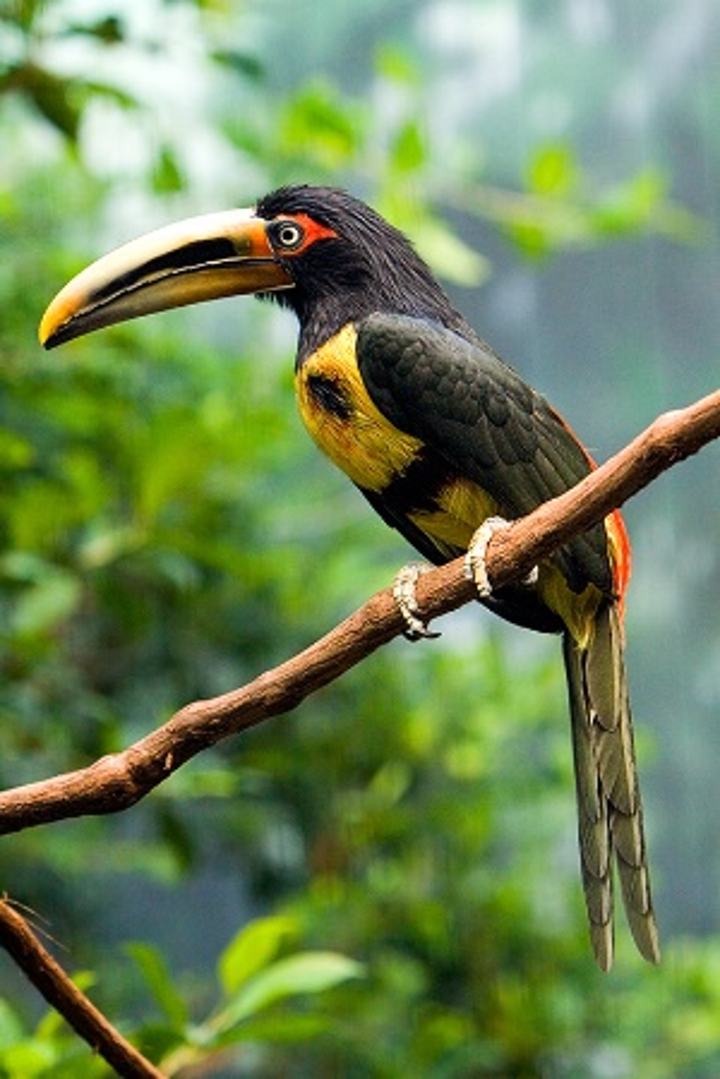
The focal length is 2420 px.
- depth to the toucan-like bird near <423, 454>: 1050 mm
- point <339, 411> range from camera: 1047 mm
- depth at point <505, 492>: 1025 mm
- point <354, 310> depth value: 1058 mm
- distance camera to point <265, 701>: 954 mm
